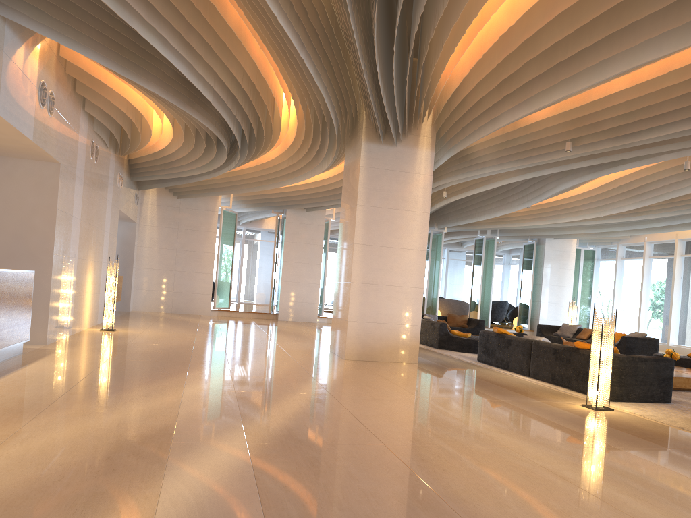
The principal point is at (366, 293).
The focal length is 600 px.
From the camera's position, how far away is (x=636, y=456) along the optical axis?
4682 millimetres

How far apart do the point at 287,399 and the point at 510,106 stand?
4615 mm

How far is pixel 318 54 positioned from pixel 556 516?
17.9 feet

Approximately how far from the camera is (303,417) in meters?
5.11

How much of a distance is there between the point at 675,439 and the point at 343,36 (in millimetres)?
5434

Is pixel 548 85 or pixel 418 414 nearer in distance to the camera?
pixel 418 414

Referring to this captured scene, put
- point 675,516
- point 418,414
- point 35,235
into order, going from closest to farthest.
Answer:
point 675,516
point 418,414
point 35,235

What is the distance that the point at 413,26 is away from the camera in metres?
6.15

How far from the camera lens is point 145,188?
16.8 metres

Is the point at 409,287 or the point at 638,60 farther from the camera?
the point at 409,287

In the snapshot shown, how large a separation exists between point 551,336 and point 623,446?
11.6 meters

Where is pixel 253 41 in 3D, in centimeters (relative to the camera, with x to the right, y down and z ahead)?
(-141, -314, 746)

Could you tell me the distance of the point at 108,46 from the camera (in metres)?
6.83

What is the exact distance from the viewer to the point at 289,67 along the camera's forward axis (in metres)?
7.26

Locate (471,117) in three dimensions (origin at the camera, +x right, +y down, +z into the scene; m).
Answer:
(1.50, -2.52, 8.53)

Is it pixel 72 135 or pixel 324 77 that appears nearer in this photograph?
pixel 324 77

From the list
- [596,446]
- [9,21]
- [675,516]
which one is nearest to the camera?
[675,516]

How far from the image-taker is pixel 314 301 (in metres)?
19.2

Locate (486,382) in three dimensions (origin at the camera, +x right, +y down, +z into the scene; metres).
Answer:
(1.66, 1.23, 8.24)

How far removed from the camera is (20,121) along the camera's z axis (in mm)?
6682

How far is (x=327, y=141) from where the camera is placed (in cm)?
1060

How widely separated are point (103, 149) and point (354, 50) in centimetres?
718

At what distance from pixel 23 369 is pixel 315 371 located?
11.2 feet
